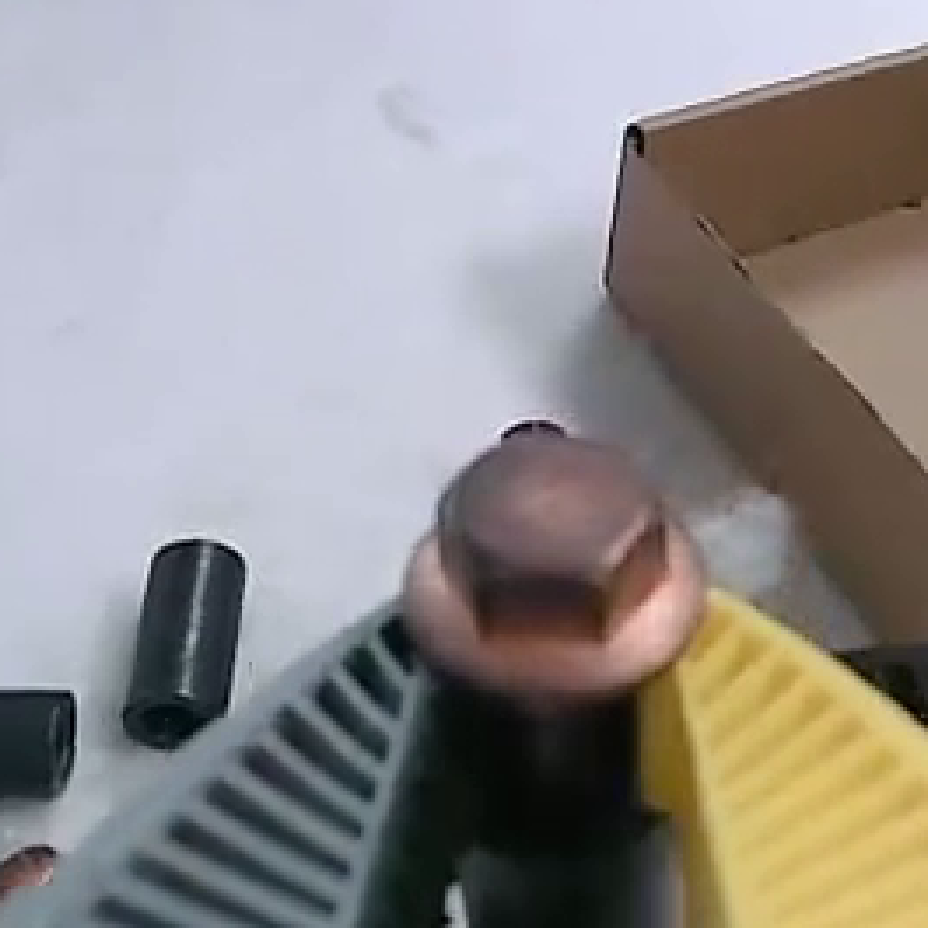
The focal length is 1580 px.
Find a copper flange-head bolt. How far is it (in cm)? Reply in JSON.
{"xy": [551, 593], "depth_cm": 10.4}
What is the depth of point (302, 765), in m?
0.097
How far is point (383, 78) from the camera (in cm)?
43.5
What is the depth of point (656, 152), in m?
0.349
